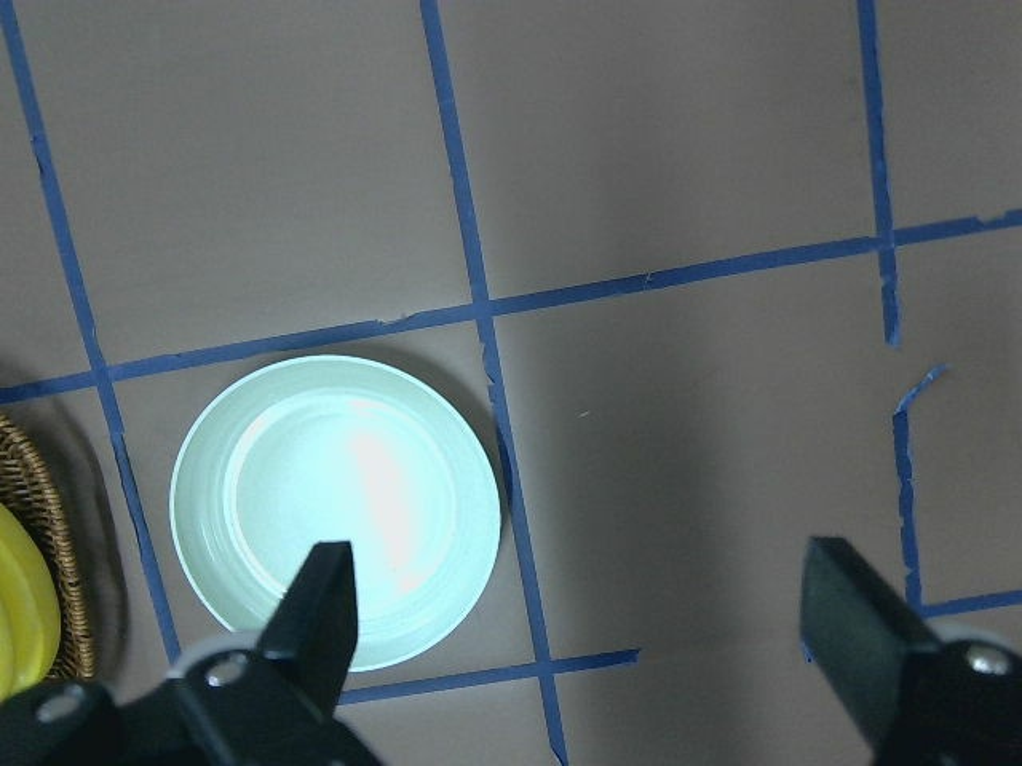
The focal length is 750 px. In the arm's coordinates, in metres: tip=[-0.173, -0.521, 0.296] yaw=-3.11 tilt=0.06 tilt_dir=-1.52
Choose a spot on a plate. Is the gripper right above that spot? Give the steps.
Plate: pixel (321, 447)
Spot straight below the gripper: (554, 374)
Offset right in the picture ≈ -0.143 m
Offset up in the picture ≈ -0.043 m
Picture right, in the arm's axes = (cos(yaw), sin(yaw)) = (cos(-3.11), sin(-3.11)) = (-1.000, -0.032)
Picture up, in the arm's axes = (-sin(yaw), cos(yaw)) = (0.032, -1.000)
Move = offset right × picture right + offset up × picture up = -0.143 × (-1.000, -0.032) + (-0.043) × (0.032, -1.000) = (0.142, 0.048) m
Target = tip + move = (-0.173, -0.521) + (0.142, 0.048) = (-0.031, -0.473) m
Distance to move = √(0.142² + 0.048²) = 0.150 m
Lined up (within 0.02 m)? 0.150 ≥ 0.02, so no
